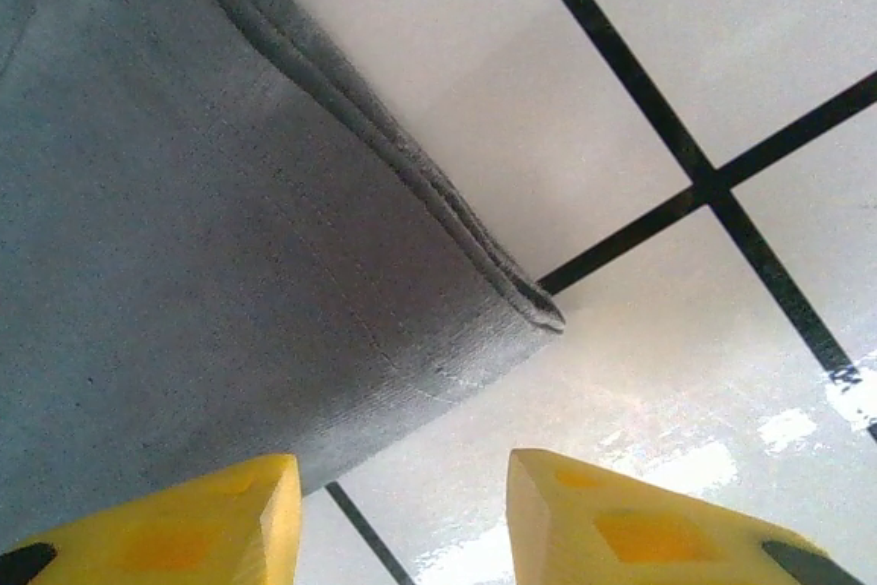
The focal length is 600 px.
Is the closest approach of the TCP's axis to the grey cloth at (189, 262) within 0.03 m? No
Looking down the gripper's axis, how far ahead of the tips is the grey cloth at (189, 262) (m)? About 0.05 m
